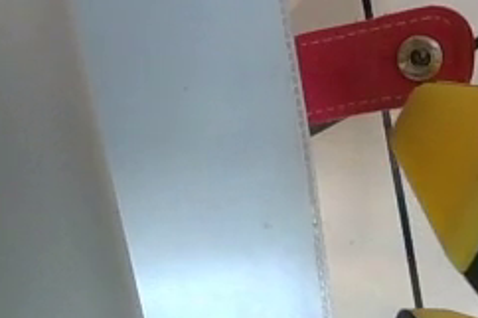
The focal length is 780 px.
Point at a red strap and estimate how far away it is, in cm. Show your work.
Position in the image: (348, 70)
Endpoints: (377, 19), (397, 105)
Span in pixels = sqrt((397 - 377)^2 + (105 - 19)^2) = 88 px
Actual span: about 1.9 cm
Depth = focal length * actual span / span in pixels = 780 * 1.9 / 88 = 16.8 cm
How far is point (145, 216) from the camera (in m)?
0.136
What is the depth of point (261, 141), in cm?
14.3
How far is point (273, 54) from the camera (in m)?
0.140
